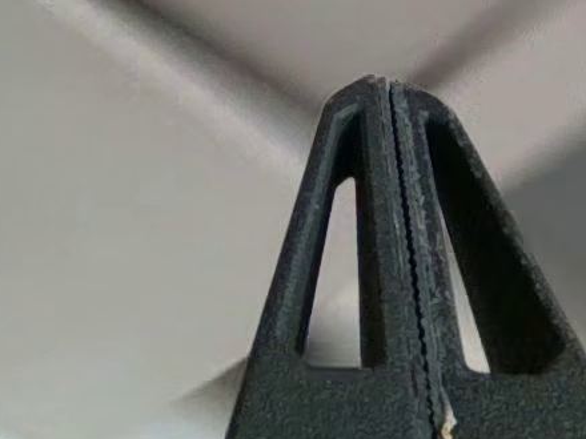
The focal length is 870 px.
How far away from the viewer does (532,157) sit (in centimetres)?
33.7

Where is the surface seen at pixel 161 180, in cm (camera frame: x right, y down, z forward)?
(-6.2, -1.9, 41.2)

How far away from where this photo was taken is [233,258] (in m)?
0.444

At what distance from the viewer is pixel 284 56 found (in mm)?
346

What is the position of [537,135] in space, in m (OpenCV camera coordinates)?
(0.094, -0.033, 0.327)

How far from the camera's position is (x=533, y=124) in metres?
0.324

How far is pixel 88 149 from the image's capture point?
41.1 cm

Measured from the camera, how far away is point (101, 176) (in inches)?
16.70

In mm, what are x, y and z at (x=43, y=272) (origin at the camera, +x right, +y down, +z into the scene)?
(-145, 30, 510)

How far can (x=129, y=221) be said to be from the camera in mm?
447

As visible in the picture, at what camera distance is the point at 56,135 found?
1.349 ft

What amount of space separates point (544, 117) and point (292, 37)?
0.102 m

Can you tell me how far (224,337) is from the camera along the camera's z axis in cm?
50.7

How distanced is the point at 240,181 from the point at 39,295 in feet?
0.651
